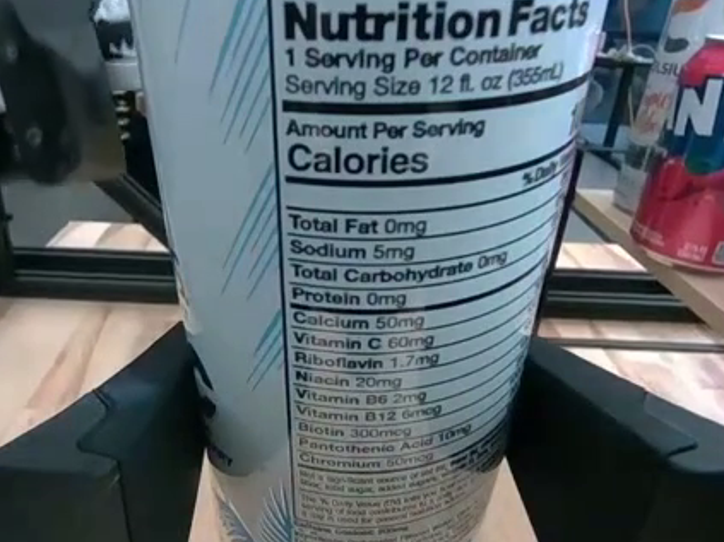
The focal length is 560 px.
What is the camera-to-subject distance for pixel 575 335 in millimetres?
536

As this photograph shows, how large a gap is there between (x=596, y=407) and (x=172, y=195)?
0.203 ft

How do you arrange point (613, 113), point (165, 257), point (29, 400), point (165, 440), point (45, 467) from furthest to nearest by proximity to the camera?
1. point (613, 113)
2. point (165, 257)
3. point (29, 400)
4. point (165, 440)
5. point (45, 467)

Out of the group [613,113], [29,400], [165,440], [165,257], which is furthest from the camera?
[613,113]

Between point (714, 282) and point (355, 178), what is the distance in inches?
12.70

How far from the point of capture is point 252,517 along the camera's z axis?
0.092 metres

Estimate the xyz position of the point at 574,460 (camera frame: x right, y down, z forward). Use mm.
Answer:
(29, 26, 81)

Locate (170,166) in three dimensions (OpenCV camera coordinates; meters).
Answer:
(-0.024, -0.013, 0.068)

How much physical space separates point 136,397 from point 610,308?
561 mm

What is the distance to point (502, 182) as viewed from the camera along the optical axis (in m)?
0.066

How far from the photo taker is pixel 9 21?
0.484 ft

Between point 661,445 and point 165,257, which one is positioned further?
point 165,257

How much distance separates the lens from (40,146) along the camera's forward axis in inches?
6.33

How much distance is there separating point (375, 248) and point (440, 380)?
0.022 m

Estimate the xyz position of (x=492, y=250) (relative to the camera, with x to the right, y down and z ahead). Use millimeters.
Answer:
(16, -3, 70)

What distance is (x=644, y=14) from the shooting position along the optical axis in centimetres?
401.9

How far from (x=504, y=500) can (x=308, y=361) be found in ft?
1.082

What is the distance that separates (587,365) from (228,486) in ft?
0.199

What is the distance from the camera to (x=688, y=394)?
18.66 inches

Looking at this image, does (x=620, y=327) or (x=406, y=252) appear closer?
(x=406, y=252)

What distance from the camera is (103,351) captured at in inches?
17.52

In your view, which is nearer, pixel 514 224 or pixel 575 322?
pixel 514 224

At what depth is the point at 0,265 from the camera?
0.487 metres
